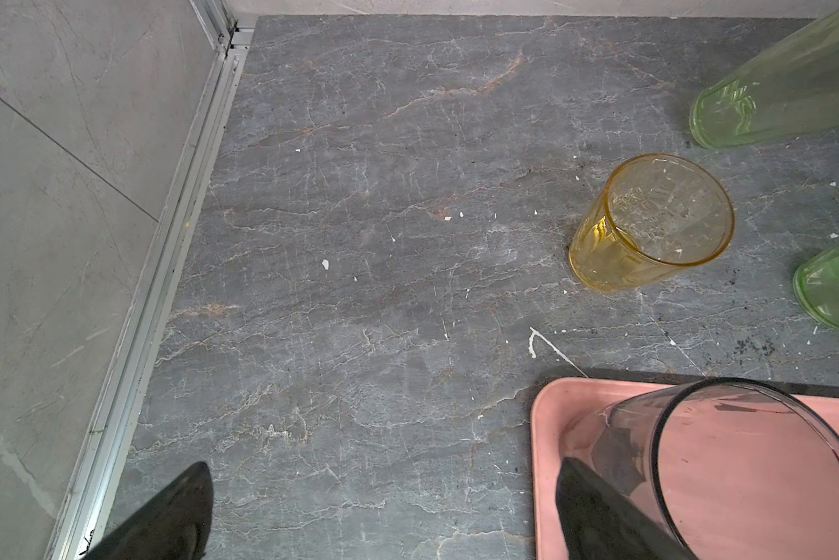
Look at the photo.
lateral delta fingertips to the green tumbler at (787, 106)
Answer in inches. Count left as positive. -12.5
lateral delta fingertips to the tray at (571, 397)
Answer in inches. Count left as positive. -6.1
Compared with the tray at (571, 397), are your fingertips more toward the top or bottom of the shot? bottom
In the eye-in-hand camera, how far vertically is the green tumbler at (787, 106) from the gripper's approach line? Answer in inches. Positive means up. 3.2
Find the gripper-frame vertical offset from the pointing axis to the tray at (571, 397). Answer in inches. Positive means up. -4.7
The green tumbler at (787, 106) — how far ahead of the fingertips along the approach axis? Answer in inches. 9.3
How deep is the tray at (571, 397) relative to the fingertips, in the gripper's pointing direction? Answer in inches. 6.2
